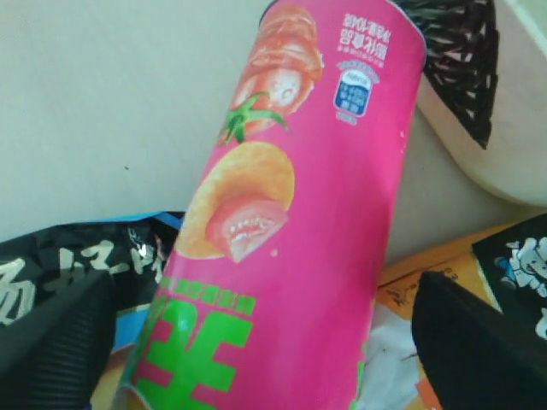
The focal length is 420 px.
Prompt: What's the z-distance of the spot at (56,267) from the camera, in mm?
Response: 153

Prompt: Distance of the spot at (20,213) relative to the pink chip tube @ (291,240), in mm?
Response: 140

Prompt: Is the camera closer to the spot at (227,233) than to the spot at (520,392)?
Response: nope

Prompt: distance camera the pink chip tube @ (291,240)
Measure in mm.
Response: 104

